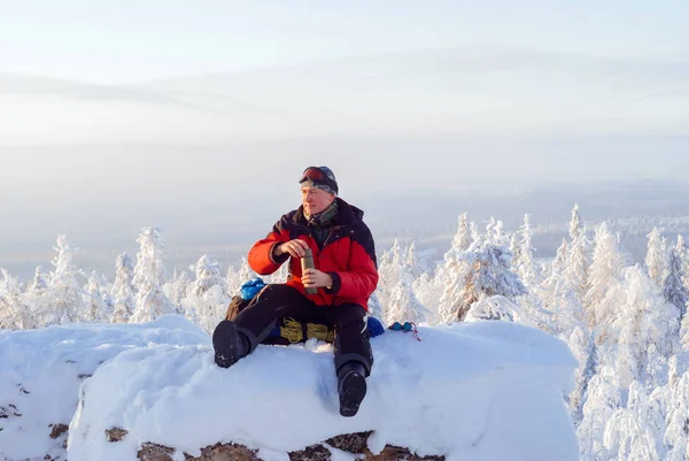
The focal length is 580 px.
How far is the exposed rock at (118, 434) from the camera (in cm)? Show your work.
Endpoints: (105, 433), (128, 433)
Actual span ≈ 21.5 cm
Apparent span = 128 − 105 = 23 px
Depth = focal length × actual span / apparent span = 580 × 21.5 / 23 = 542.2 cm
